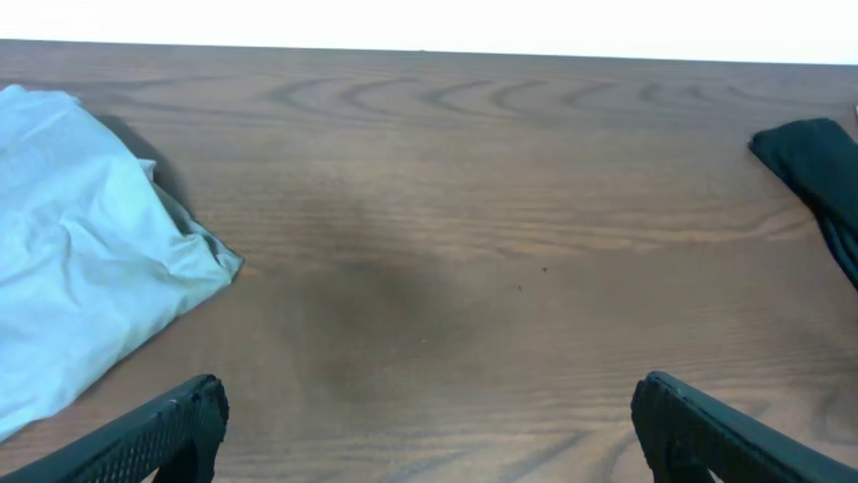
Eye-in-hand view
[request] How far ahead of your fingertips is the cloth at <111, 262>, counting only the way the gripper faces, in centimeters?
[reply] 23.9
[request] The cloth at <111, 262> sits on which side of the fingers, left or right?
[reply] left
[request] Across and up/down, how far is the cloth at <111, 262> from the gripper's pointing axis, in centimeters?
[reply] 26.3 left, 9.8 down
